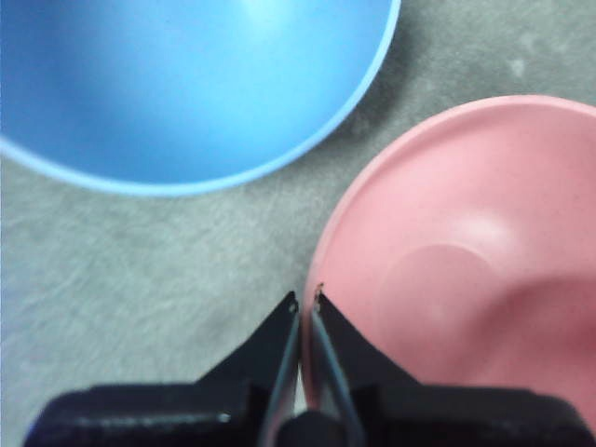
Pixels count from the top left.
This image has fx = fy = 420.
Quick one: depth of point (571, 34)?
219 mm
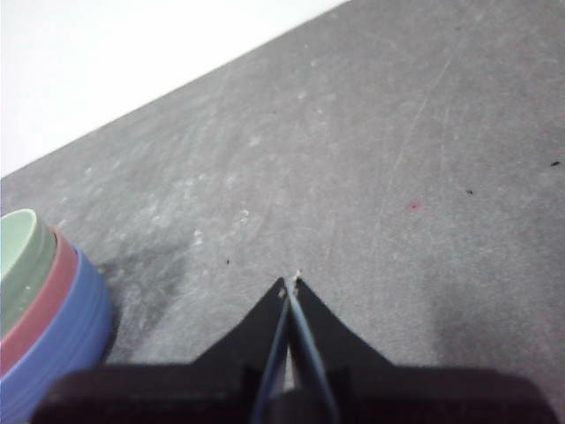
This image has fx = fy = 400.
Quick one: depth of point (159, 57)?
761 mm
